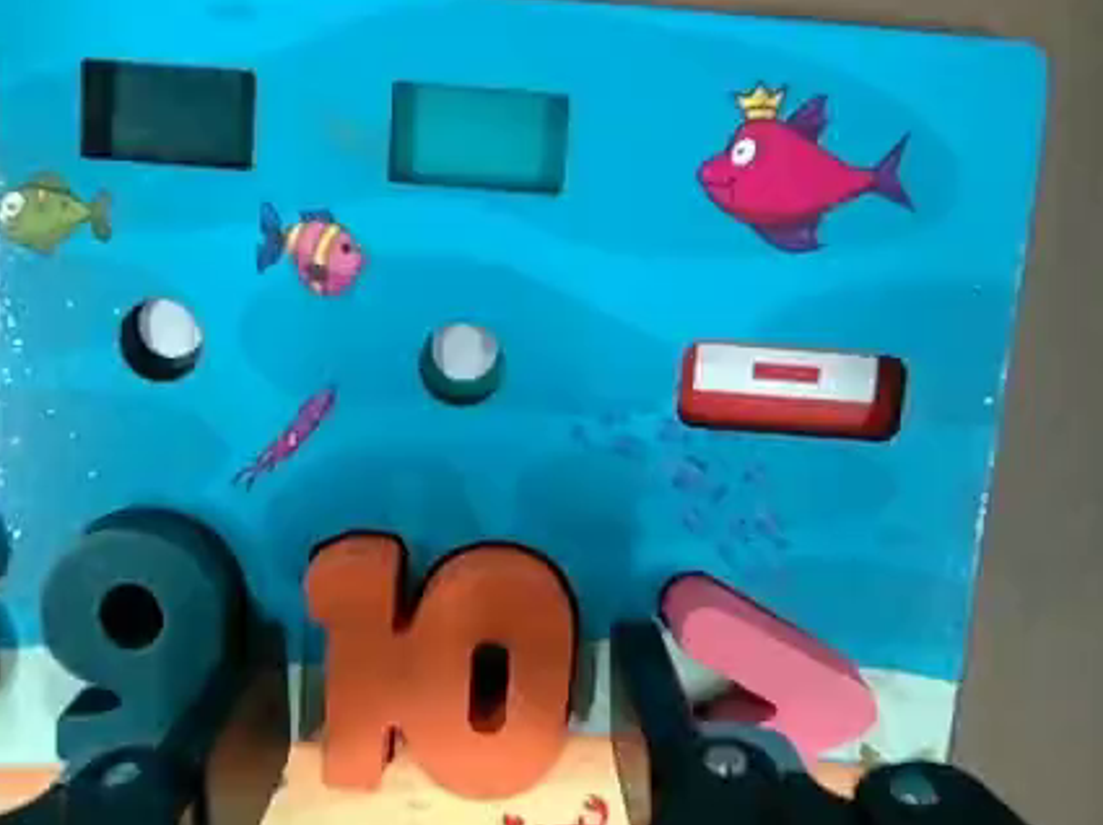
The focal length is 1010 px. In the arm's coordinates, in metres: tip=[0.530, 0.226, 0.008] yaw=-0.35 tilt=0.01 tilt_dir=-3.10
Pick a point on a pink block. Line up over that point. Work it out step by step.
Pink block: at (813, 696)
Spot straight below the gripper: (454, 662)
Gap right in the picture: about 0.055 m
Gap up in the picture: about -0.004 m
Picture right, in the arm's axes = (cos(yaw), sin(yaw)) = (cos(-0.35), sin(-0.35)) = (0.939, -0.343)
Picture up, in the arm's axes = (-sin(yaw), cos(yaw)) = (0.343, 0.939)
Move = gap right * picture right + gap up * picture up = 0.055 * (0.939, -0.343) + (-0.004) * (0.343, 0.939) = (0.050, -0.023) m
Target = tip + move = (0.530, 0.226) + (0.050, -0.023) = (0.580, 0.203) m
Length of the move = sqrt(0.050^2 + (-0.023)^2) = 0.055 m
Already lined up (within 0.02 m)? 0.055 >= 0.02, so no
